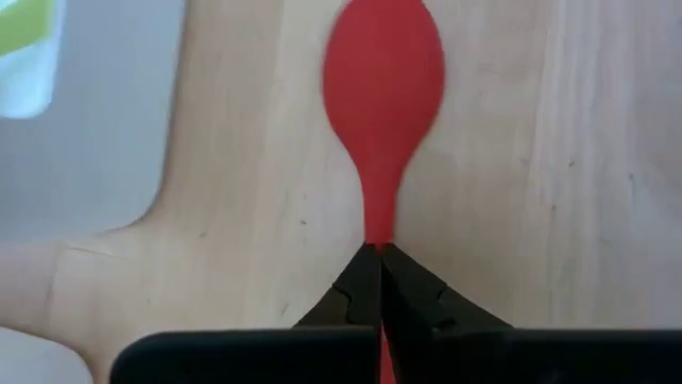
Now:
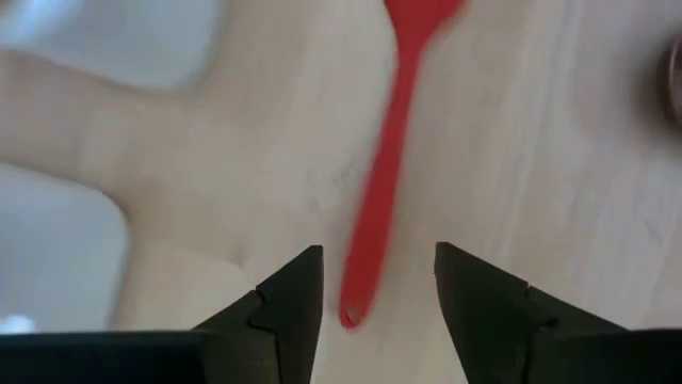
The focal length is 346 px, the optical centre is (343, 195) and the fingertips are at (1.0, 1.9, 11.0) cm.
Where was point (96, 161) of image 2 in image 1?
[63, 310]
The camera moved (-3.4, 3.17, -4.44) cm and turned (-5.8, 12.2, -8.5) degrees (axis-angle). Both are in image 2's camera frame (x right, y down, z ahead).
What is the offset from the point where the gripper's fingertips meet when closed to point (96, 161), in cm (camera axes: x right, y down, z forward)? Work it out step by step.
Match in image 1: (63, 310)
Lens distortion: small
Without the rotation = (63, 310) rotated by (5.8, -12.2, 8.5) degrees = (-92, 238)
Parallax in x = -92 - 96 = -188 px
Pixels from centre = -92 - 343 = -435 px
Depth = (focal length * move right - pixels from centre * move ahead) / parallax = (346 * (-3.4) - (-435) * (-4.44)) / (-188) = (-1176.4 - 1931.4) / (-188) = -3107.8 / (-188) = 16.5 cm
Right of the camera ≈ -12.0 cm
Down from the camera ≈ -1.6 cm
Offset = (right, down, depth) - fingertips = (-12.0, -1.6, 16.5) - (1.0, 1.9, 11.0) = (-13.0, -3.5, 5.5) cm
Between the fingers? no
